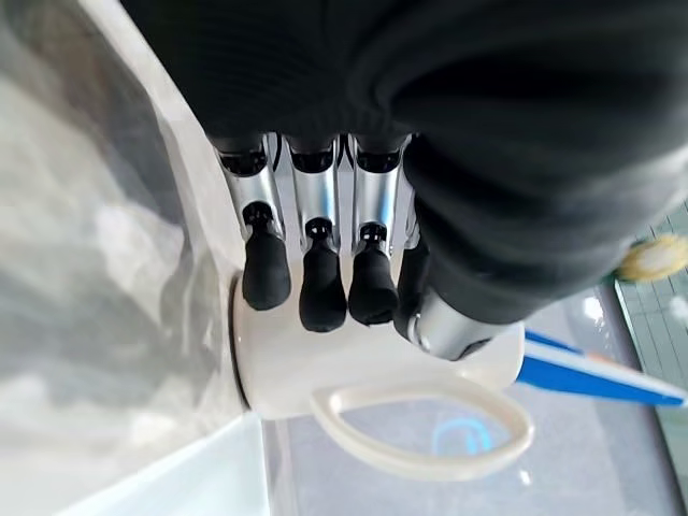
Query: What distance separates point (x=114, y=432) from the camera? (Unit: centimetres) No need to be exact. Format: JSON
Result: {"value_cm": 10}
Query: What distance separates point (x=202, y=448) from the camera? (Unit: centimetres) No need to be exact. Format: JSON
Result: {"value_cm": 16}
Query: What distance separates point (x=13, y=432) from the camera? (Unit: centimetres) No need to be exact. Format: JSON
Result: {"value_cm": 7}
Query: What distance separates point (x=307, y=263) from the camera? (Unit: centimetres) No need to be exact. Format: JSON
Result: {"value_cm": 14}
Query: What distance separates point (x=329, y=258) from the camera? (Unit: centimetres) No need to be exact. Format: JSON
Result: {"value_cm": 14}
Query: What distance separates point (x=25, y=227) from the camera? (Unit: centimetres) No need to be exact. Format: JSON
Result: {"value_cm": 8}
